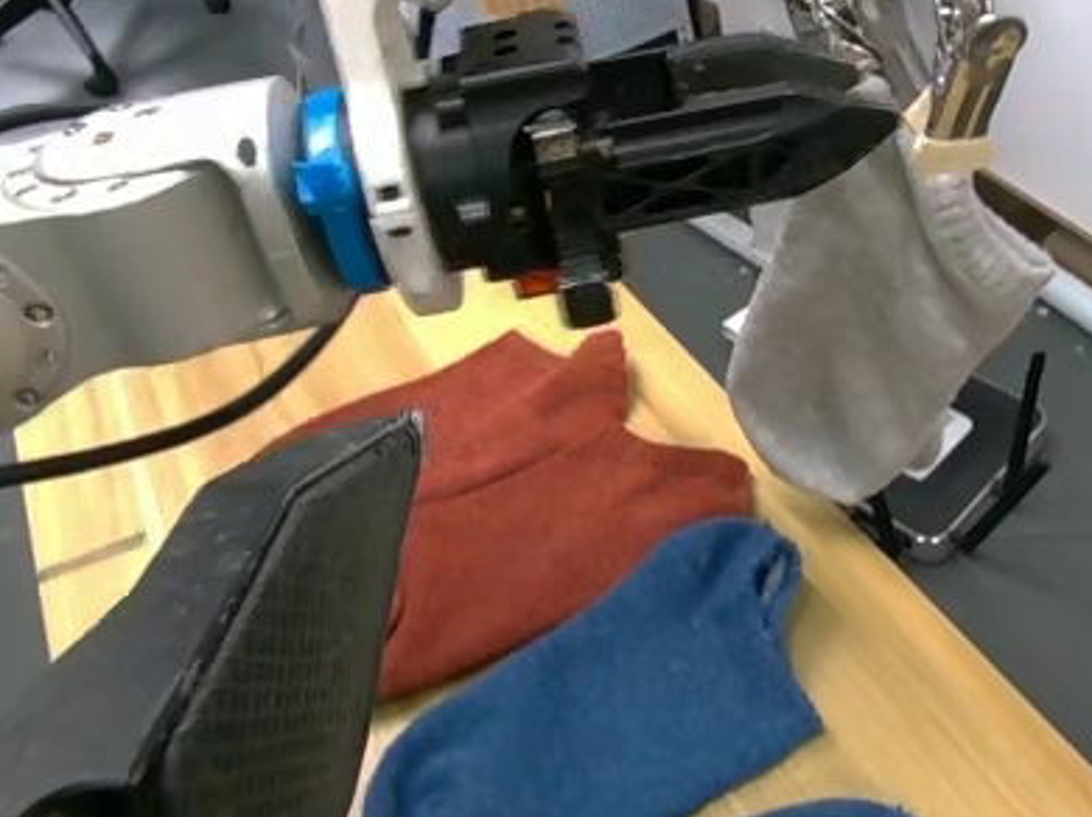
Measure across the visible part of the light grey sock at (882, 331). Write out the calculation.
True size ~ 7.4 cm
Endpoints: (777, 252), (958, 388)
Apparent size = sqrt((958 - 777)**2 + (388 - 252)**2) = 226 px
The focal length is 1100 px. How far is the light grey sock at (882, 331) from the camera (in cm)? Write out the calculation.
Distance from the camera = focal length * true size / apparent size = 1100 * 7.4 / 226 = 36.0 cm
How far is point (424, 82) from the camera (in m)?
0.26
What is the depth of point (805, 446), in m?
0.40
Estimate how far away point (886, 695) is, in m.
0.37
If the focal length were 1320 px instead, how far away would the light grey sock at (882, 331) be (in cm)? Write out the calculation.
Distance from the camera = focal length * true size / apparent size = 1320 * 7.4 / 226 = 43.2 cm
